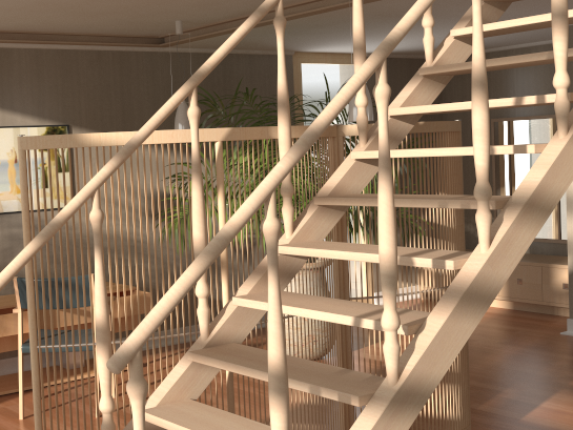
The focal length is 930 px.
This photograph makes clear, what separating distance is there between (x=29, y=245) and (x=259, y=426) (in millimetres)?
932

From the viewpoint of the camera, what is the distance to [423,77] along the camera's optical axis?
4.07 m

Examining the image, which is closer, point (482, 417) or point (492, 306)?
point (482, 417)

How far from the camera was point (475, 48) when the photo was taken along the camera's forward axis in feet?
9.45

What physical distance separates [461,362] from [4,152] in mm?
3679

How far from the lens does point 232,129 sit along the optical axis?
3.61 meters

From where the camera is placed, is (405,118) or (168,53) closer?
(405,118)

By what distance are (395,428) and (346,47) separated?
5955 mm

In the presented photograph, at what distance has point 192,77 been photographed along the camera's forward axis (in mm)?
3324

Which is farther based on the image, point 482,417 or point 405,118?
point 482,417

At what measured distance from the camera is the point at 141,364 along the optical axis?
213 centimetres

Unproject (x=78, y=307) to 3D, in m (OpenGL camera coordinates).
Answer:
(-0.77, -0.34, -3.40)

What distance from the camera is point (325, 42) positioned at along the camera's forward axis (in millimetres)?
7719

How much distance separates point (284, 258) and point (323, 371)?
724mm

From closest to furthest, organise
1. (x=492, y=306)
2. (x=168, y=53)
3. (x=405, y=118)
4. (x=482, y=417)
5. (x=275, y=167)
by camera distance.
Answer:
(x=275, y=167) → (x=405, y=118) → (x=482, y=417) → (x=168, y=53) → (x=492, y=306)

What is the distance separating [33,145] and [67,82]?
3.72 meters

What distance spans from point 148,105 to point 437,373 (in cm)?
504

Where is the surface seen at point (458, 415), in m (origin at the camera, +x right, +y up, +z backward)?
(0.82, -0.96, -4.57)

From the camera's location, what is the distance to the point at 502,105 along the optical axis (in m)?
3.49

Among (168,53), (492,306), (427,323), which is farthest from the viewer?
(492,306)

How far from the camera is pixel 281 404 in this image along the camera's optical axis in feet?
7.86

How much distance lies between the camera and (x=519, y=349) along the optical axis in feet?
22.9

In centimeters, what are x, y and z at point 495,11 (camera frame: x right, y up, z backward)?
(96, 94, -437)
